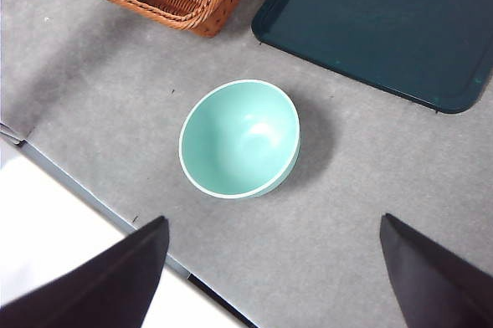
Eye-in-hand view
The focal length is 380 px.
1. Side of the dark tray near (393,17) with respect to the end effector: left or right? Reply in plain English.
Relative to the gripper, the dark tray near (393,17) is on the right.
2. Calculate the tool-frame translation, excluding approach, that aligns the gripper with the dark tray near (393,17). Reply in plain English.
To line the gripper up with the dark tray near (393,17) in its own frame, it should move 12.9 cm to the right and 4.5 cm up.
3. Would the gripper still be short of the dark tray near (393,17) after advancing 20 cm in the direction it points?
Yes.
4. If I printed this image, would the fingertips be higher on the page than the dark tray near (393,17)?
No.
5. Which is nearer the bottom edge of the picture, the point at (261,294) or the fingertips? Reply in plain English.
The point at (261,294) is nearer the bottom of the picture than the fingertips.
